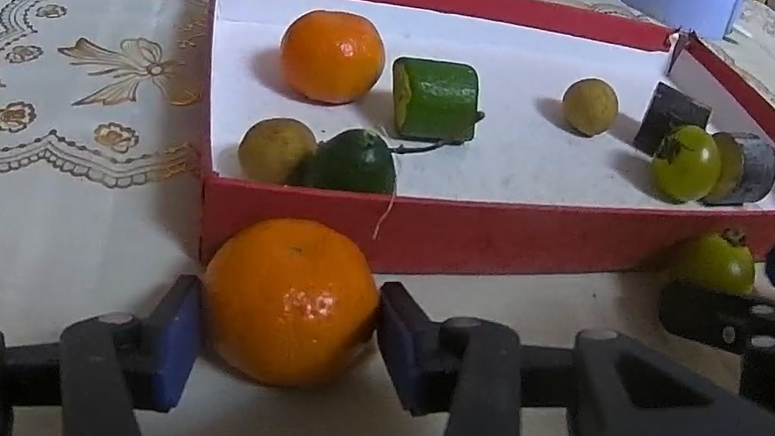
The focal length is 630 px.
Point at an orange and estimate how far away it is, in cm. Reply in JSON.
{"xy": [291, 290], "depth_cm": 13.1}
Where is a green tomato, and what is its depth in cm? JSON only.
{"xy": [686, 166], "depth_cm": 23.6}
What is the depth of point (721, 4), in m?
0.494
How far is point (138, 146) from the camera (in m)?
0.225
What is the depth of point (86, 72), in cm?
26.4
